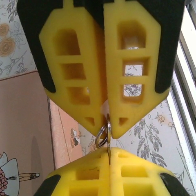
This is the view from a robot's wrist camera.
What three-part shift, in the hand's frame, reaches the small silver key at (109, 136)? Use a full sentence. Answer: Relative to the gripper's fingertips, the small silver key at (109, 136) is positioned 0.1cm to the left, 1.9cm up and 0.6cm back.
